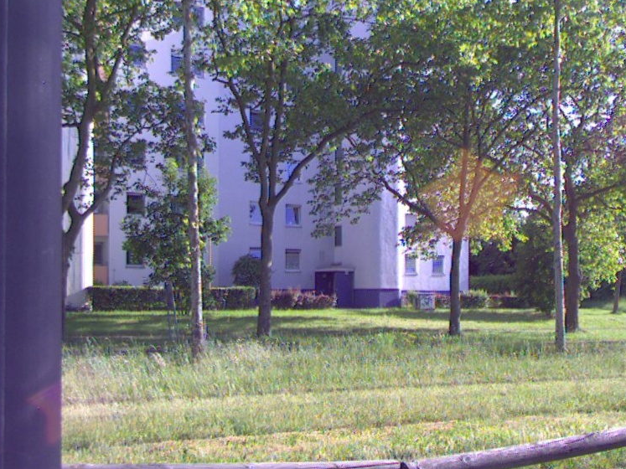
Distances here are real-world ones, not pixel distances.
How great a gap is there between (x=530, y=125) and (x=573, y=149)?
7.12ft

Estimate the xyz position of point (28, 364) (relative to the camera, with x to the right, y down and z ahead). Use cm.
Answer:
(-382, 169, 1103)

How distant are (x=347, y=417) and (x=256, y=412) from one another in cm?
97

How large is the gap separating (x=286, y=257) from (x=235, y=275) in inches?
231

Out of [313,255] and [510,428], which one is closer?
[510,428]

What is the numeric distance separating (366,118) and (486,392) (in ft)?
72.3

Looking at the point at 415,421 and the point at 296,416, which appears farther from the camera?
the point at 296,416

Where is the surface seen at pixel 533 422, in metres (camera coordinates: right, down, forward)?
(2.30, 1.89, 8.49)

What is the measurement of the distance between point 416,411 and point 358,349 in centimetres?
726

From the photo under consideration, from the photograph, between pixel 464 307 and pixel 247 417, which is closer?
pixel 247 417

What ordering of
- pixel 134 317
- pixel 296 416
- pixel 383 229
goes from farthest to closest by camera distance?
1. pixel 383 229
2. pixel 134 317
3. pixel 296 416

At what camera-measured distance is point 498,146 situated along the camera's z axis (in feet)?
112

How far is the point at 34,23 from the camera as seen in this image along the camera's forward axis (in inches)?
78.6

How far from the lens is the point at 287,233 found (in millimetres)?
53011

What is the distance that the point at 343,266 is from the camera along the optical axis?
2058 inches

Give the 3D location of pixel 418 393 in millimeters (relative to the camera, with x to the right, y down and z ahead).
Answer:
(1313, 1903, 10125)

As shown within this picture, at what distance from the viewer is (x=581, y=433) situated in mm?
7463

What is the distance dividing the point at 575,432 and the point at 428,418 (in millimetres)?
1581

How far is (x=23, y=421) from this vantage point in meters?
7.81

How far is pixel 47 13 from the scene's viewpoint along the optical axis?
201cm

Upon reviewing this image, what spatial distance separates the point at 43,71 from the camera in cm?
196

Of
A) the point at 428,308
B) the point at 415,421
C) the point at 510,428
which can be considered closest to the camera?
the point at 510,428

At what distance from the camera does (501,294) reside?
5667 cm
